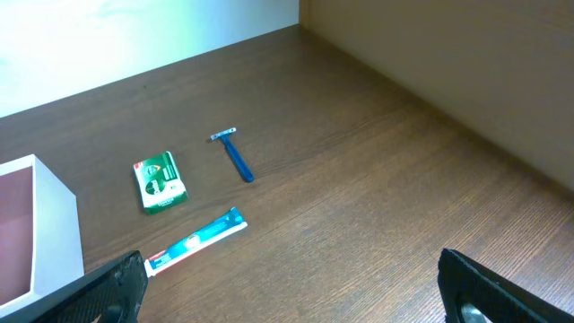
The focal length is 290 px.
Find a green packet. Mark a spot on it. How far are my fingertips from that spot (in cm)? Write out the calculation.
Where the fingertips would meet: at (283, 267), depth ≈ 9.5 cm
Green packet: at (162, 188), depth ≈ 40.2 cm
Ahead = object depth - fingertip depth = 40.2 - 9.5 = 30.7 cm
Right of the fingertips ≈ -16.8 cm
Down from the fingertips ≈ 0.4 cm
Distance = √(ahead² + right² + down²) = √(30.7² + (-16.8)² + 0.4²) = 35.0 cm
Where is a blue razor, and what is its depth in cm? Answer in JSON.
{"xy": [221, 135], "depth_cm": 50.0}
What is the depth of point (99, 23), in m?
0.552
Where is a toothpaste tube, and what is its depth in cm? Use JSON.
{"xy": [230, 223], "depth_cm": 38.4}
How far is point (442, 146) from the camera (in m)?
0.484
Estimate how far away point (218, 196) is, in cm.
42.5
